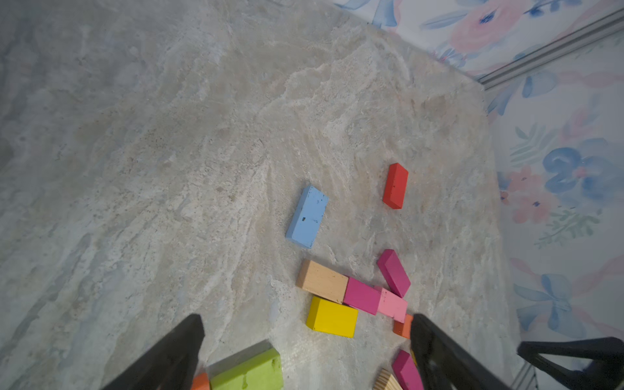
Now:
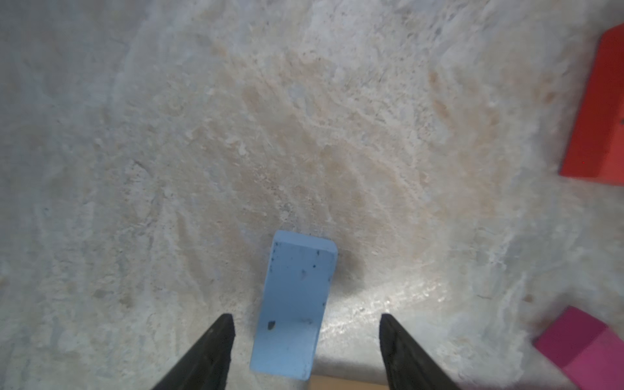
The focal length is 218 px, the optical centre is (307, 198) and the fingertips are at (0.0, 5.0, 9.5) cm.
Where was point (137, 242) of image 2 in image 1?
[248, 171]
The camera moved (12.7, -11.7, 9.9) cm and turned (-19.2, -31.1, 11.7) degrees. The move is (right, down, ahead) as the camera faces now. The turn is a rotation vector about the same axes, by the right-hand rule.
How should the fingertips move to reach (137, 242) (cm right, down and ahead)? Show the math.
Same point in image 1: (248, 171)
Lens distortion: small
Corrected for the turn = (248, 171) rotated by (19.2, 31.1, -11.7) degrees = (357, 91)
Parallax in x = 357 - 137 = 220 px
Pixels from centre = 357 - 307 = 50 px
Depth = (focal length × move right - pixels from centre × move ahead) / parallax = (218 × 12.7 - 50 × 9.9) / 220 = (2768.6 - 495) / 220 = 2273.6 / 220 = 10.3 cm
Right of the camera = (x - centre x) × depth / focal length = (137 - 307) × 10.3 / 218 = -8.0 cm
Down from the camera = (y - centre y) × depth / focal length = (242 - 198) × 10.3 / 218 = 2.1 cm
From the fingertips = (right, down, depth) - fingertips = (-8.0, 2.1, 10.3) - (0.0, 5.0, 9.5) = (-8.0, -2.9, 0.8) cm
Between the fingers? no
